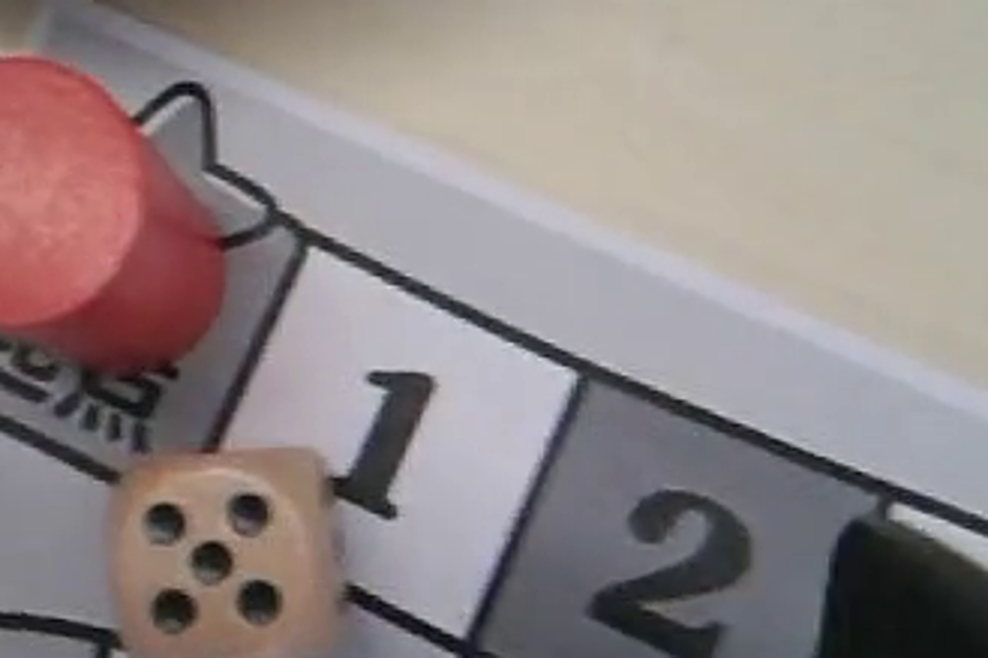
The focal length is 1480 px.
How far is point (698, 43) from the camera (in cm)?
23.0
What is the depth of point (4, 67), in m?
0.177
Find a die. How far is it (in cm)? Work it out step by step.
Position in the image: (223, 542)
Edge pixels: (113, 573), (337, 548)
Apparent span = √((337 - 113)² + (573 - 548)²) = 225 px
True span ≈ 3.0 cm
Distance = focal length · true span / apparent span = 1480 · 3.0 / 225 = 19.7 cm
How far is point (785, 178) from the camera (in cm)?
22.5
